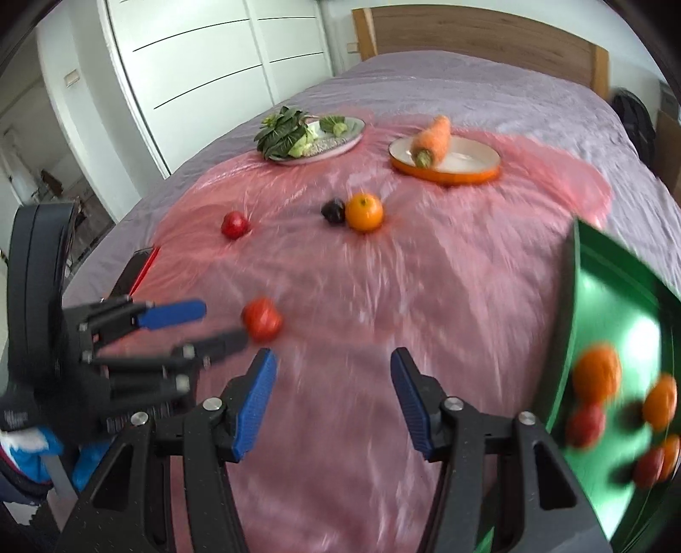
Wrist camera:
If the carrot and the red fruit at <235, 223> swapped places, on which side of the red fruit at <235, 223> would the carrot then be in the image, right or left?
Left.
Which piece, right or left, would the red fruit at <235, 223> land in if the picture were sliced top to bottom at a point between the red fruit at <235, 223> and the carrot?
Left.
